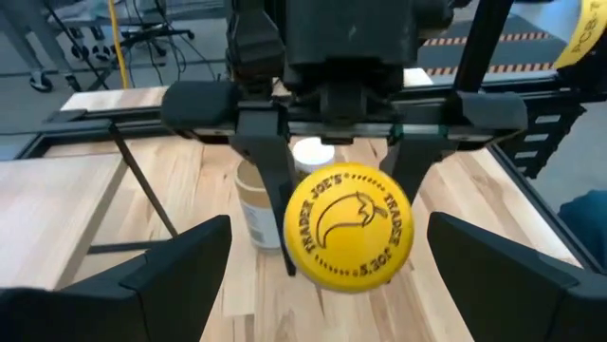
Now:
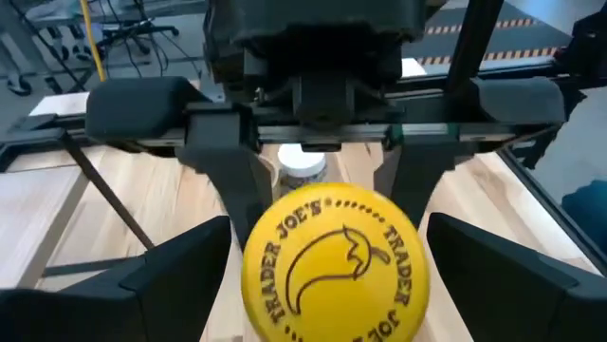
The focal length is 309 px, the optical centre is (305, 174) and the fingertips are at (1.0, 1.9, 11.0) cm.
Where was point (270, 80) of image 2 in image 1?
[303, 87]
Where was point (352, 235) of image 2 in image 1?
[362, 198]
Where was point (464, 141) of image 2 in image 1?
[451, 139]
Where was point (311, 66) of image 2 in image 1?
[335, 79]
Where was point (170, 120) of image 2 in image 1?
[226, 114]
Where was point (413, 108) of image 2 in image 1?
[412, 112]
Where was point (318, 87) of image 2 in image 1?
[340, 94]
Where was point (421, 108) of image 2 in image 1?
[418, 112]
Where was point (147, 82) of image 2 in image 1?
[209, 84]
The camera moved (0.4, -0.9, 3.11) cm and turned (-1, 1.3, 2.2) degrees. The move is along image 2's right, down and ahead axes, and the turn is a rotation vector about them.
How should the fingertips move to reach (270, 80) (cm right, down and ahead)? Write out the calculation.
In image 1: (303, 87)
Lens distortion: small, but the point shifts too little to triangulate reliably
Depth by eye ~ 11.4 cm
Right of the camera = (x - centre x) * depth / focal length = (270 - 305) * 11.4 / 309 = -1.3 cm
Down from the camera = (y - centre y) * depth / focal length = (80 - 174) * 11.4 / 309 = -3.5 cm
Offset = (right, down, depth) - fingertips = (-1.3, -3.5, 11.4) - (1.0, 1.9, 11.0) = (-2.3, -5.4, 0.4) cm
Between the fingers? no
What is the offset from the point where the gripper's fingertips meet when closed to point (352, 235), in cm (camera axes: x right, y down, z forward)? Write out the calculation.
In image 1: (362, 198)
Lens distortion: small
With the camera's turn undone = (362, 198) rotated by (1, -1.3, -2.2) degrees = (355, 190)
Disparity in y = 190 - 235 = -45 px
Pixels from centre = 190 - 174 = 16 px
Depth = (focal length * move down - pixels from centre * move ahead) / disparity = (309 * (-0.9) - 16 * 3.11) / (-45) = (-278.1 - 49.76) / (-45) = -327.86 / (-45) = 7.3 cm
Right of the camera = (x - centre x) * depth / focal length = (352 - 305) * 7.3 / 309 = 1.1 cm
Down from the camera = (y - centre y) * depth / focal length = (235 - 174) * 7.3 / 309 = 1.4 cm
Offset = (right, down, depth) - fingertips = (1.1, 1.4, 7.3) - (1.0, 1.9, 11.0) = (0.1, -0.5, -3.7) cm
Between the fingers? maybe
